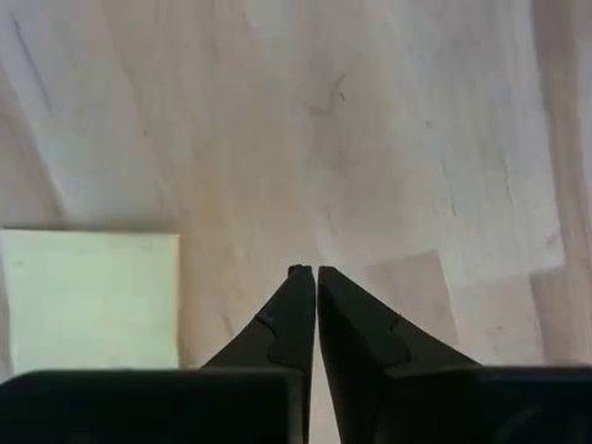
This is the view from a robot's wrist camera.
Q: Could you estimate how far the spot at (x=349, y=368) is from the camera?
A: 7.5 centimeters
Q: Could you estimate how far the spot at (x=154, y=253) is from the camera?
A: 15.3 centimeters
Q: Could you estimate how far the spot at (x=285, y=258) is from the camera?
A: 15.5 centimeters
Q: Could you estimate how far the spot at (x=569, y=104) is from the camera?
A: 13.5 centimeters
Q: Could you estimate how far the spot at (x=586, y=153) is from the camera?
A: 13.9 centimeters
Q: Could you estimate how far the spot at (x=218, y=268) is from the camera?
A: 15.7 centimeters
